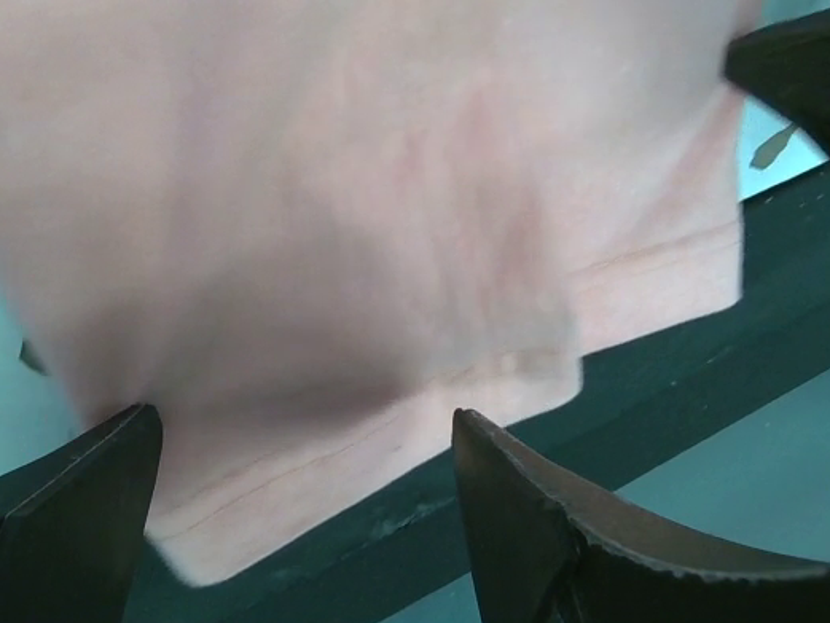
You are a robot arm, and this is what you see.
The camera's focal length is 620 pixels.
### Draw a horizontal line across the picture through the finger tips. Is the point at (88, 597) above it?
no

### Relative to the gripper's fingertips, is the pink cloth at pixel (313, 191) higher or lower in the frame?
higher

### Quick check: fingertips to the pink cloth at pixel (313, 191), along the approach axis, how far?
~3.2 cm

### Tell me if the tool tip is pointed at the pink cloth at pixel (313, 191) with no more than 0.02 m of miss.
no

